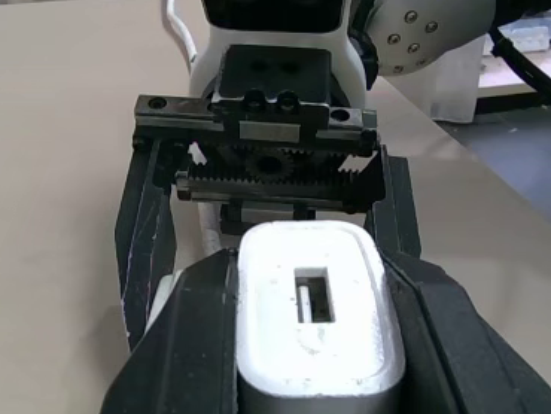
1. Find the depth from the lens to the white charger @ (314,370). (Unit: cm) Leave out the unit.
7.4
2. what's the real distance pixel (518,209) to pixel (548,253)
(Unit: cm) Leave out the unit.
3.4
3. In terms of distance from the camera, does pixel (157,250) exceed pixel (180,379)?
yes
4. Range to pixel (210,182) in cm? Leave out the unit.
19.2
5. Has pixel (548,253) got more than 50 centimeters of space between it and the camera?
no
